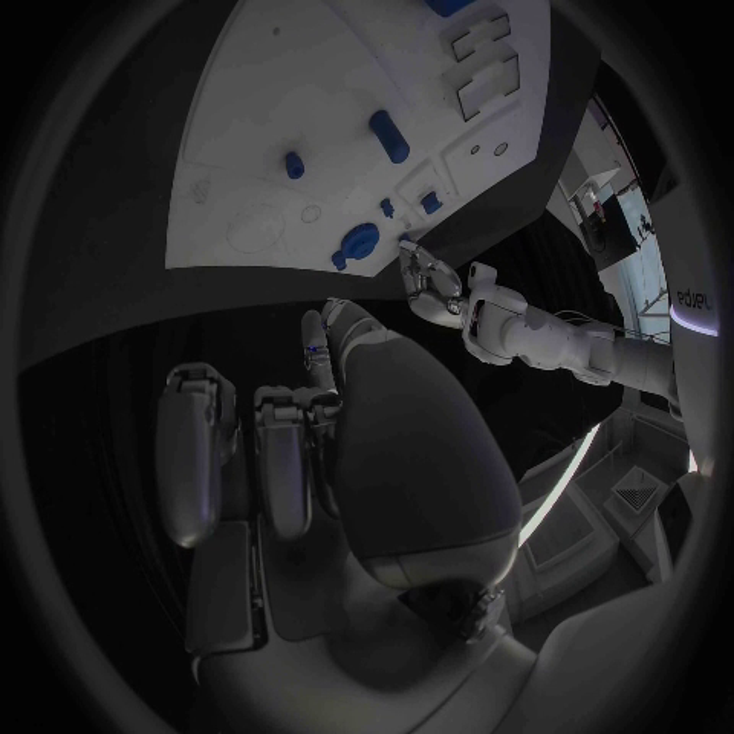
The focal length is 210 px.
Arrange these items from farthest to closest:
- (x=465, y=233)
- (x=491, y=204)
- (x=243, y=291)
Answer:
(x=465, y=233)
(x=491, y=204)
(x=243, y=291)

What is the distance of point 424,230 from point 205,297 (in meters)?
0.378

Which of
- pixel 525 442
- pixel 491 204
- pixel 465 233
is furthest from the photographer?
pixel 525 442

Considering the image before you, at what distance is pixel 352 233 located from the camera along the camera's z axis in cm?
26.3

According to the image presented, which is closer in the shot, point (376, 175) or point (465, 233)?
point (376, 175)

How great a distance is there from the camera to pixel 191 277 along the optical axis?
0.184 metres

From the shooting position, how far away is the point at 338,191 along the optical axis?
0.176 m

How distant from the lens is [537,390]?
0.892m

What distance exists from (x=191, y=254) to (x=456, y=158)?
31.1 centimetres

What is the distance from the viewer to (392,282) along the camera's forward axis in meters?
0.569

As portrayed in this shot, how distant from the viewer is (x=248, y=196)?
14.2 centimetres

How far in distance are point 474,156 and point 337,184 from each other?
185mm

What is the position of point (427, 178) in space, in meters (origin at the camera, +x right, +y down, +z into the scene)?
(0.081, -0.187, 0.206)

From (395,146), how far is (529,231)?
5.041 feet

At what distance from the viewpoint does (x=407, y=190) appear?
218mm

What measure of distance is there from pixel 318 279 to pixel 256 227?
0.602ft

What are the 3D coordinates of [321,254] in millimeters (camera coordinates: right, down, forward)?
(-60, -135, 288)

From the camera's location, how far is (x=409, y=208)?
267 mm

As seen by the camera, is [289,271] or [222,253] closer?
[222,253]

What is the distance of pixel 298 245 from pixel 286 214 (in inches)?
2.19

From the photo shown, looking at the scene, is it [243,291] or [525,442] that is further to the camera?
[525,442]

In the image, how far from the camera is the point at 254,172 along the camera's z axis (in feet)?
0.374

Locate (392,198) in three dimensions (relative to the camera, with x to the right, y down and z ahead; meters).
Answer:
(0.040, -0.177, 0.234)
